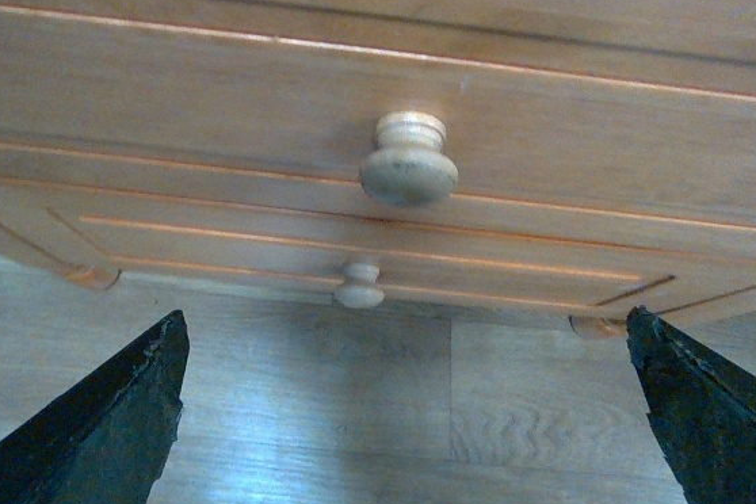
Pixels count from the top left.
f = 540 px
Give your best guess for how wide the round knob at (407, 174) is.
[A] 3.7 centimetres
[B] 1.9 centimetres
[C] 7.0 centimetres
[B] 1.9 centimetres
Depth to the round knob at (407, 174), please.
[A] 12.9 centimetres
[B] 6.2 centimetres
[A] 12.9 centimetres
